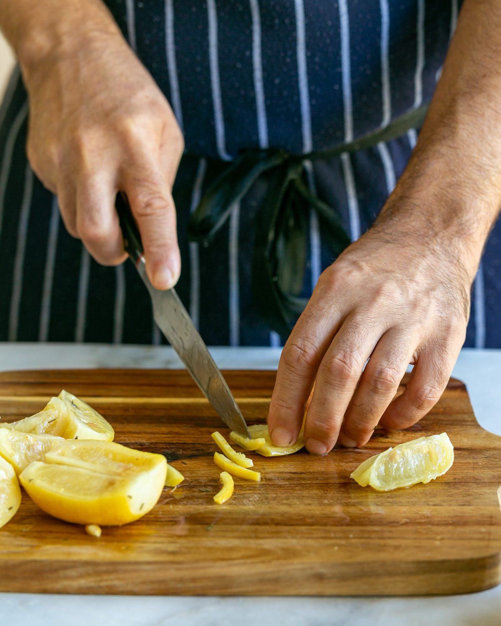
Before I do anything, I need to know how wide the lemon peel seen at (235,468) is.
0.5 centimeters

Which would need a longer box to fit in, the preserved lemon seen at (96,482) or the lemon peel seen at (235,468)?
the preserved lemon

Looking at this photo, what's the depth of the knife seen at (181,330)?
58.4 centimeters

